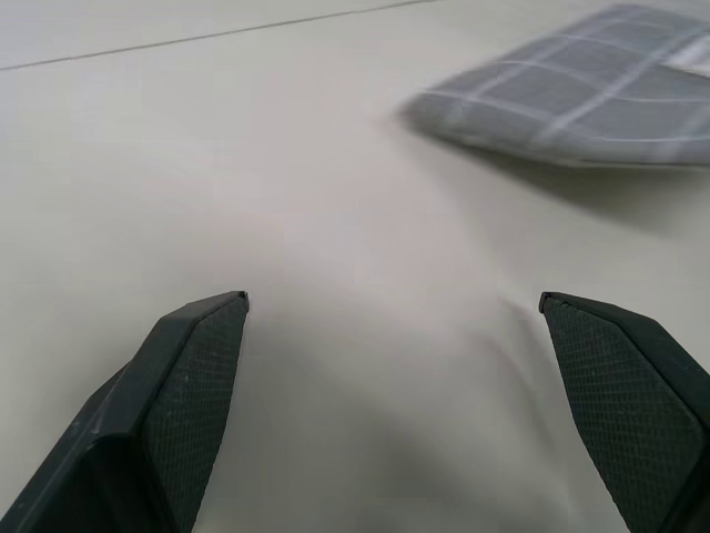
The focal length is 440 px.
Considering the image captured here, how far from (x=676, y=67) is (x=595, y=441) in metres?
0.246

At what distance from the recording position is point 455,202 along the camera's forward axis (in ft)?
0.494

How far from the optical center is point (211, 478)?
8.3cm

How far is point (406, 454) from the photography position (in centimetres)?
9.3

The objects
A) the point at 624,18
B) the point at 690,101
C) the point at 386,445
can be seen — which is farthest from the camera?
the point at 624,18

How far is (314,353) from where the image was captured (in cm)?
10.4

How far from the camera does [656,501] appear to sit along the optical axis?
6.3 cm

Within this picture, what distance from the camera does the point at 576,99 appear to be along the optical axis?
185 mm

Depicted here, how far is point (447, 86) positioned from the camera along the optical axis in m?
0.191

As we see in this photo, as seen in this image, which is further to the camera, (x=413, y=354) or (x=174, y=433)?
(x=413, y=354)

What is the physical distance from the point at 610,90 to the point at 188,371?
0.216 meters

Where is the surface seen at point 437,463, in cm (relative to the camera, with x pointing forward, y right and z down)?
(9.3, 1.8, 4.1)

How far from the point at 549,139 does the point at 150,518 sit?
16.1 cm

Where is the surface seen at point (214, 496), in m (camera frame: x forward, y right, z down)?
(0.081, -0.026, 0.043)

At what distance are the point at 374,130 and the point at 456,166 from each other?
0.036 meters

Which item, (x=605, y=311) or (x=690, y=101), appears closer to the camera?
(x=605, y=311)

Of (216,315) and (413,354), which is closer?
(216,315)

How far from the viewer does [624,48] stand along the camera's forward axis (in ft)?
0.808

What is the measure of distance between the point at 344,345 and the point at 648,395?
62mm

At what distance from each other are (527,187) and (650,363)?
0.350 feet

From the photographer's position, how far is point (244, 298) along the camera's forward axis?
0.334 ft

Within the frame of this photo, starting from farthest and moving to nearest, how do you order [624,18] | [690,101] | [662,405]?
[624,18] > [690,101] > [662,405]

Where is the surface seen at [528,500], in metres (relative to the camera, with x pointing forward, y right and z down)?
(0.089, 0.036, 0.047)
